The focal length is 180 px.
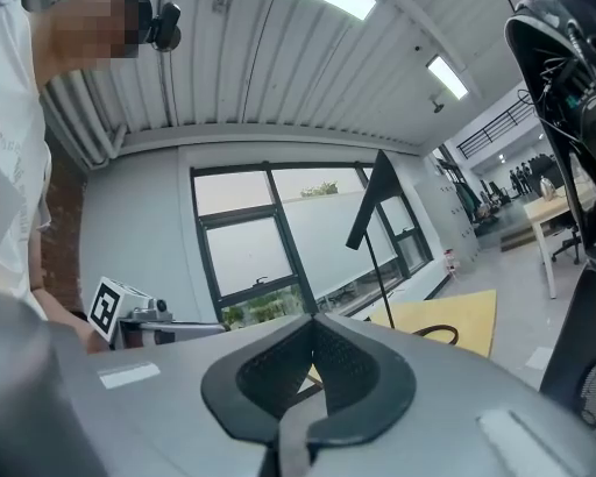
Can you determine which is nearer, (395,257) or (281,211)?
(281,211)

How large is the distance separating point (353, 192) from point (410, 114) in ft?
5.854

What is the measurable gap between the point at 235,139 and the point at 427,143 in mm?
4210

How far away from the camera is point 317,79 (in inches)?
58.25

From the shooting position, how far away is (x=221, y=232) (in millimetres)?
1821

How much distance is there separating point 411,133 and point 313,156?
233.2 centimetres

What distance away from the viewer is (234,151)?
1876mm

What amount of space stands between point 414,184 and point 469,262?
1.751 m

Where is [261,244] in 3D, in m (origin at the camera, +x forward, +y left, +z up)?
(1.930, 0.404, -0.072)

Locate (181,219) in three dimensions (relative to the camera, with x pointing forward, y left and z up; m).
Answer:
(1.455, 1.063, 0.163)

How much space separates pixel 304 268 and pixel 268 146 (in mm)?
1541

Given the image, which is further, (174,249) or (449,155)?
(449,155)

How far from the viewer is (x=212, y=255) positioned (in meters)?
1.720

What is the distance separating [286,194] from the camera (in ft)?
7.465

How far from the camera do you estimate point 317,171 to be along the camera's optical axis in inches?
102.23

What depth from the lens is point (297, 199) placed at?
7.515 ft

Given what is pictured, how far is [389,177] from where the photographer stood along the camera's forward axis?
1.425 feet

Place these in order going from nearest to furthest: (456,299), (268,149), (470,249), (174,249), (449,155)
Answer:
(456,299) < (174,249) < (268,149) < (470,249) < (449,155)

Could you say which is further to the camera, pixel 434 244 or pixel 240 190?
pixel 434 244

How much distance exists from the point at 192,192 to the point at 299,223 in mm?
1296

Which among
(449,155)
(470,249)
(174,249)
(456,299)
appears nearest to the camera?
(456,299)

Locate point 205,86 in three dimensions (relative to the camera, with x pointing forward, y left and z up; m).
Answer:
(1.248, 0.911, 1.415)

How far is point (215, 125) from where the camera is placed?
1.698 metres
